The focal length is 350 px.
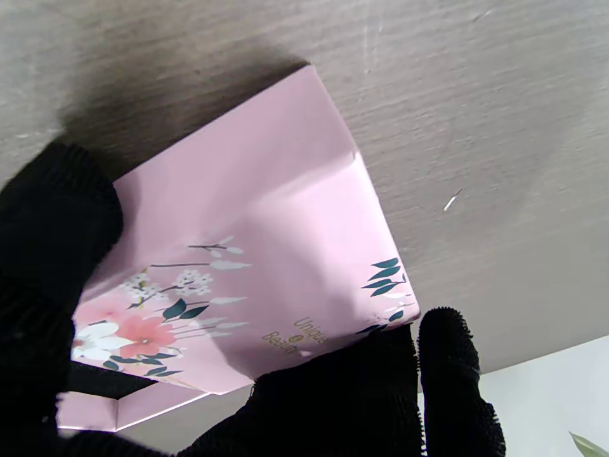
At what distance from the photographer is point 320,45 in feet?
0.256

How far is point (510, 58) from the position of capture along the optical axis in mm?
93

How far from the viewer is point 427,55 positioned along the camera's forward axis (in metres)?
0.087

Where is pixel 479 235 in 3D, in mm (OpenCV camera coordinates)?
(82, 4, 163)

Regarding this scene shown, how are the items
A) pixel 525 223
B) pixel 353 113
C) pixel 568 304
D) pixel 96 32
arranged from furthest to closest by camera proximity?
pixel 568 304
pixel 525 223
pixel 353 113
pixel 96 32

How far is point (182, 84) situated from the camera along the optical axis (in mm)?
77

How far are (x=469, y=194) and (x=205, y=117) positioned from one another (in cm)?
10.2

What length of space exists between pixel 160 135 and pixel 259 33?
1.31 inches

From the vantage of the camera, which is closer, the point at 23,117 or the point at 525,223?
the point at 23,117

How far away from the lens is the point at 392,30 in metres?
0.080

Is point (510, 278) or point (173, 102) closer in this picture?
point (173, 102)

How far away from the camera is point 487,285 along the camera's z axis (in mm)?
215

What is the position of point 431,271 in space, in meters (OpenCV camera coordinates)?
(0.066, 0.023, 0.182)

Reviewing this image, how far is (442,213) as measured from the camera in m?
0.141

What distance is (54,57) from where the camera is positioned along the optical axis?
0.067 metres

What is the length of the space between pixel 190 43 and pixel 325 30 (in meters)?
0.028

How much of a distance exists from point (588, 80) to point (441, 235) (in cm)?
7.2
